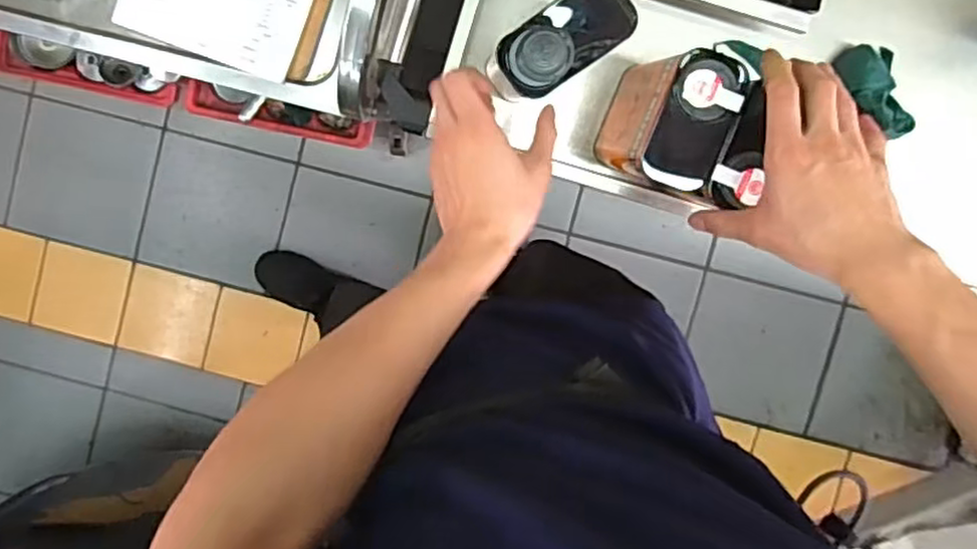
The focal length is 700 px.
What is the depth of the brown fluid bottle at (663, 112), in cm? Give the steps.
Opposite edges: (711, 48), (656, 186)
Actual size ~ 14.2 cm
Size in pixels = sqrt((711 - 656)**2 + (186 - 48)**2) = 149 px
Distance = focal length * actual size / size in pixels = 700 * 14.2 / 149 = 66.7 cm
